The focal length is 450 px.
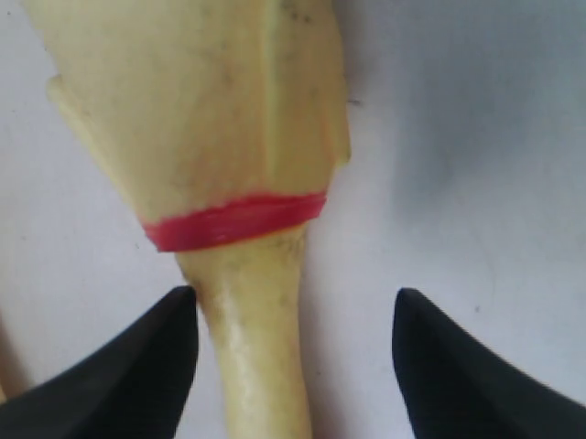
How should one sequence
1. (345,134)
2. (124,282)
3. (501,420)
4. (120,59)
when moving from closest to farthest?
(501,420) < (120,59) < (345,134) < (124,282)

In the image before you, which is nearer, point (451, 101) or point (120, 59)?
point (120, 59)

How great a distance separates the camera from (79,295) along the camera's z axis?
0.203 metres

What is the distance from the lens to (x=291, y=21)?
0.353 ft

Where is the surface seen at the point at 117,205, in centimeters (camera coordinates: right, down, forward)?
(-7.4, 0.3, 19.2)

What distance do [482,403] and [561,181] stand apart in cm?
9.5

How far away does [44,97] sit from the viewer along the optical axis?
198 millimetres

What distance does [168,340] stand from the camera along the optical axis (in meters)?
0.095

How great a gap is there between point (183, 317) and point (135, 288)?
3.90 inches

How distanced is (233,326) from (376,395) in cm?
6.9

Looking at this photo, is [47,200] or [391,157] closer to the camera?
[391,157]

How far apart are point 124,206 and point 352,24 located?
117 millimetres

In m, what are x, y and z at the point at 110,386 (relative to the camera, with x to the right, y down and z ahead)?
(-0.029, 0.030, 0.072)

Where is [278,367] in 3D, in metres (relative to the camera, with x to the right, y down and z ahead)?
(-0.004, 0.050, 0.134)

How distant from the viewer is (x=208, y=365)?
0.610 ft

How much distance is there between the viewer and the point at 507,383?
2.93 inches

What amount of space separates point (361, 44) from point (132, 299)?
0.456 feet

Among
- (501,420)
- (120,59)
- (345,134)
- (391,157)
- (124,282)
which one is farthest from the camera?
(124,282)

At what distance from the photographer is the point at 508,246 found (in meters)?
0.145

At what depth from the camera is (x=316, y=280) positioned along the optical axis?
16.7 cm

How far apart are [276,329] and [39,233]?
136 millimetres

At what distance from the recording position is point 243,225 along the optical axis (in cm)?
11.6

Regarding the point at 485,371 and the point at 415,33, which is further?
the point at 415,33
